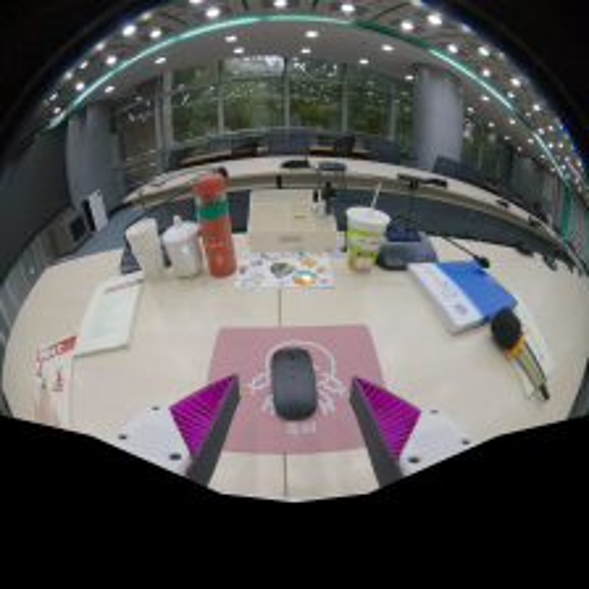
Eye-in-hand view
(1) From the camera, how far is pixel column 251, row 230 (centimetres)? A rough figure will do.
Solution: 56 cm.
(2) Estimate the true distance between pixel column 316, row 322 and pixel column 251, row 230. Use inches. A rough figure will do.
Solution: 12 in.
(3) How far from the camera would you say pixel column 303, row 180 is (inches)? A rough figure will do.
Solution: 57 in.
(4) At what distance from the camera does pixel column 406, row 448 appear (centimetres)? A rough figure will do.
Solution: 7 cm.
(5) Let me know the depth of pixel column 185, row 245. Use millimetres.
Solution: 438 mm.
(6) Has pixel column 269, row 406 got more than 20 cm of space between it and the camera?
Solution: Yep.
